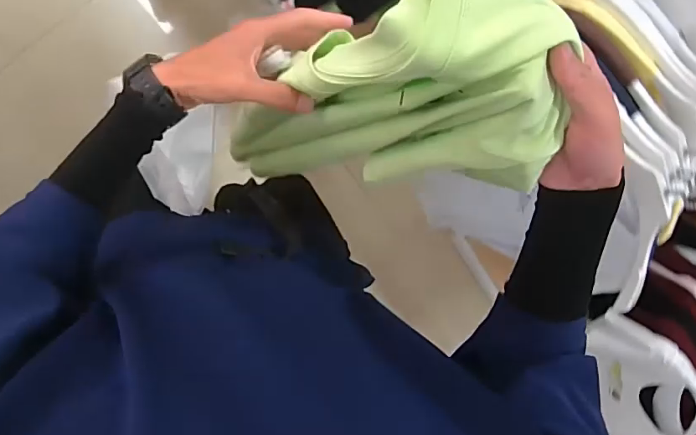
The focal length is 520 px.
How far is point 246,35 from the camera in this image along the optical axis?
0.38 m

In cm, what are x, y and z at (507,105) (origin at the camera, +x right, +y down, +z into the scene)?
(8.0, -5.1, 24.1)

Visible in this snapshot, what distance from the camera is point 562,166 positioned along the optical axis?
29.8 centimetres

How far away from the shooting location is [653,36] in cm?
58.3

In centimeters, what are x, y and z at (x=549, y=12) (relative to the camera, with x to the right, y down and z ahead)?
(10.4, -9.4, 22.5)

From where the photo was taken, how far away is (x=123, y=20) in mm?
1413

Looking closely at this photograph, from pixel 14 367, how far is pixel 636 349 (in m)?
0.92

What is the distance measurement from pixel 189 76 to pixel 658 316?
0.81m

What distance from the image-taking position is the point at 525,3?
0.22 meters

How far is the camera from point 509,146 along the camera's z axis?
0.27 m

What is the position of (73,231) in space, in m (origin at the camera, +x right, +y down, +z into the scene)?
(-0.217, 0.016, 0.371)

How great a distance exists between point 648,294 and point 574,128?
26.05 inches

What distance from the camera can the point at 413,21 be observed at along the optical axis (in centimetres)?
22.0

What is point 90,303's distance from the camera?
13.85 inches

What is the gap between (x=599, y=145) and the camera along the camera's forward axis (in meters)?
0.26
